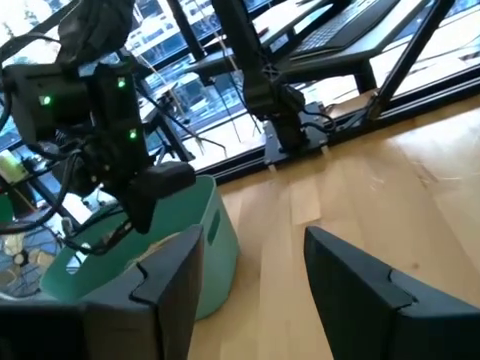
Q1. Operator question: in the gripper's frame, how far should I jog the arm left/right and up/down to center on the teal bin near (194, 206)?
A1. You'd move 5.9 centimeters left and 16.5 centimeters down.

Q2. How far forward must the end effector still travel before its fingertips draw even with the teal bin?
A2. Around 39.6 centimeters to go.

